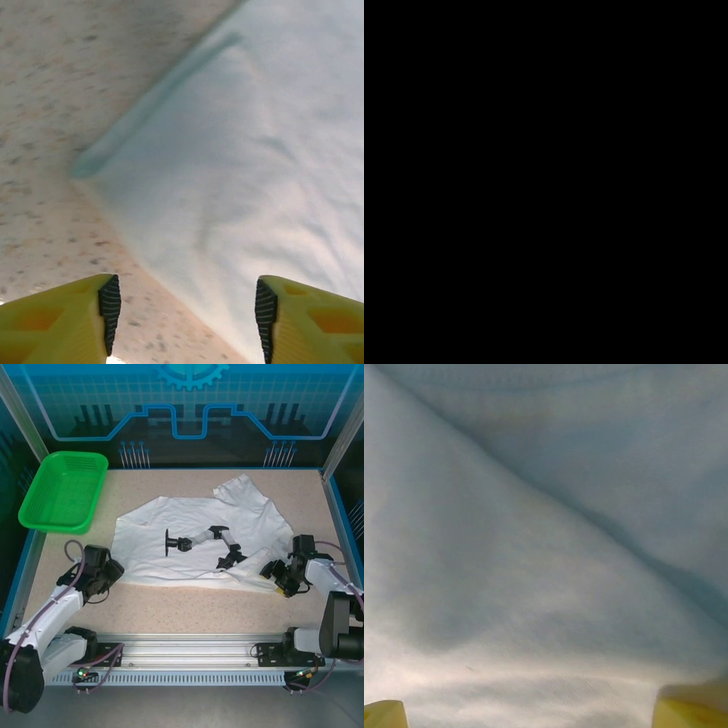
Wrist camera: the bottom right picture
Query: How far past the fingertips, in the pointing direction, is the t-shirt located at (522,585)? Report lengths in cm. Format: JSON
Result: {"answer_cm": 1.5}
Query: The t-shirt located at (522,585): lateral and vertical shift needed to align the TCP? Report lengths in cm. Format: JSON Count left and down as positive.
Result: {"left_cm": 0.2, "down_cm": -2.9}
